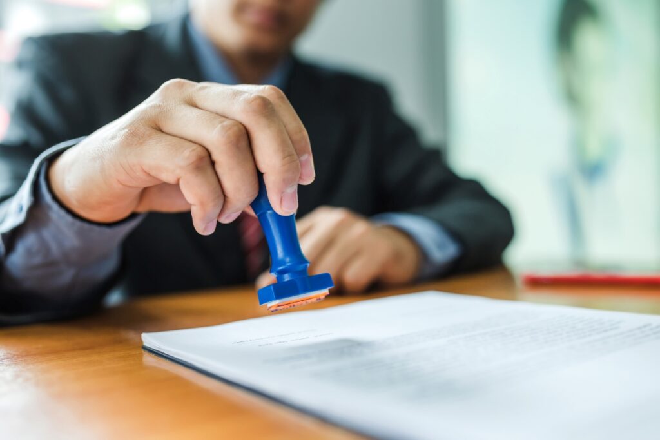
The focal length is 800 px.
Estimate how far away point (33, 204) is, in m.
0.46
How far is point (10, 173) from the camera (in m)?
0.57
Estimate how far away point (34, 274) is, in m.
0.47
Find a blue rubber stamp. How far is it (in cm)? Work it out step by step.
Pixel: (285, 259)
Opposite edges: (259, 174), (301, 305)
Span in the image = sqrt((301 - 259)^2 + (305 - 174)^2) = 138 px
Actual span ≈ 6.5 cm
Depth = focal length * actual span / span in the image = 800 * 6.5 / 138 = 37.7 cm
